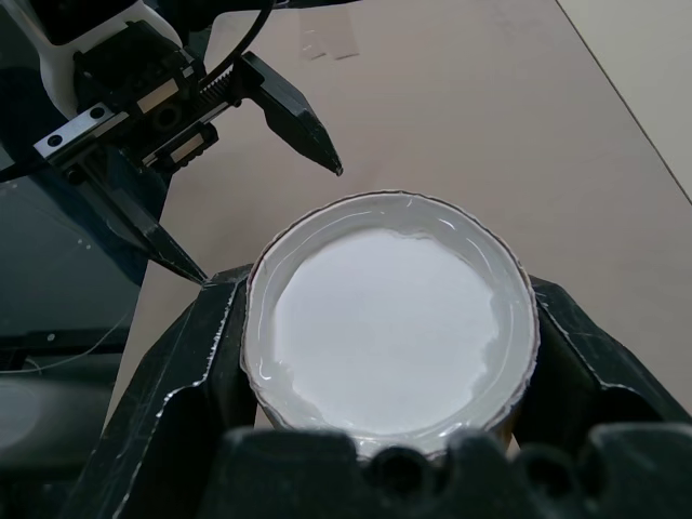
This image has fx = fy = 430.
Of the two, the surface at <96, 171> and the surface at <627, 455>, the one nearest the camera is the surface at <627, 455>.
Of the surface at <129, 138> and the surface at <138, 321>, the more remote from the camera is the surface at <138, 321>.
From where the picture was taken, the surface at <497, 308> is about 7 centimeters away.
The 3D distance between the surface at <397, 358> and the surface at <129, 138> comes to 16 centimeters.
